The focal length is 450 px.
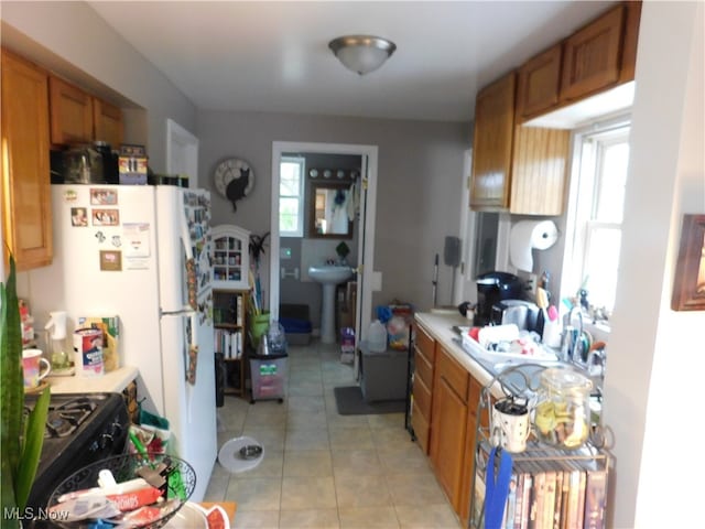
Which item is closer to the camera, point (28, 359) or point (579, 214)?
point (28, 359)

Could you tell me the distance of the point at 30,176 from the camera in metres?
1.59

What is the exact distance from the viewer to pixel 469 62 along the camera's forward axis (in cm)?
227

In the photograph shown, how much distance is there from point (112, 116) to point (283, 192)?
297cm

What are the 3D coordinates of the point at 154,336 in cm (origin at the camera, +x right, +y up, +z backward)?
(-84, -31, -190)

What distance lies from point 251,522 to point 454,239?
2.67 m

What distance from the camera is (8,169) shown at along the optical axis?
147cm

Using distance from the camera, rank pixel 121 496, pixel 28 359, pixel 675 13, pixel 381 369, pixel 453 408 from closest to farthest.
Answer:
pixel 121 496, pixel 675 13, pixel 28 359, pixel 453 408, pixel 381 369

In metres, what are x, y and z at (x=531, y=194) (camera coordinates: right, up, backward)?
(0.95, 0.37, -2.37)

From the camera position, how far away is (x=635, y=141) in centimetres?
128

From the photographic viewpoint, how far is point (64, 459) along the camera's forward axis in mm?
1203

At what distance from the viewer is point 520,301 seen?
8.02 feet

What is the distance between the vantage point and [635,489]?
125 centimetres

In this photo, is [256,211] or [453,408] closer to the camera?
[453,408]

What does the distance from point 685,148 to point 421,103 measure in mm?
2264

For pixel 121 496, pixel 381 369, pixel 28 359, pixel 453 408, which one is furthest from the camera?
pixel 381 369

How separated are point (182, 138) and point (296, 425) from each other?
2.22 meters

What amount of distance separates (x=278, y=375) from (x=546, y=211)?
7.43ft

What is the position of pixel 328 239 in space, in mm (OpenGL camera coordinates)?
(-278, 291, -5230)

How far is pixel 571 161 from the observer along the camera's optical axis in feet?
7.65

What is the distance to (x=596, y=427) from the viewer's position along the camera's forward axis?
139 centimetres

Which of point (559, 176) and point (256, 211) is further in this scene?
point (256, 211)

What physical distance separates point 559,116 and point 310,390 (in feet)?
9.10
